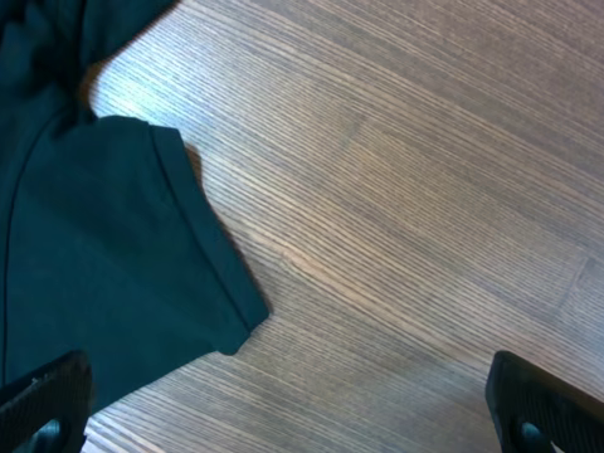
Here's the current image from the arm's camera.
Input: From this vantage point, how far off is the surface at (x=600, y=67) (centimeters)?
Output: 26.0 centimeters
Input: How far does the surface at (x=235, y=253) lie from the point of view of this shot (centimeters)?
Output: 23.1 centimeters
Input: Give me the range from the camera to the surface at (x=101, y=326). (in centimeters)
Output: 21.9 centimeters
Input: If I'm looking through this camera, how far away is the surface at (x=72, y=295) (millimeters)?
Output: 215 millimeters
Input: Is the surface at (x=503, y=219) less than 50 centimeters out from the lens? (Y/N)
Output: Y
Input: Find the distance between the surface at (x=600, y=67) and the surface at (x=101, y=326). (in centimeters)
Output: 33.9 centimeters
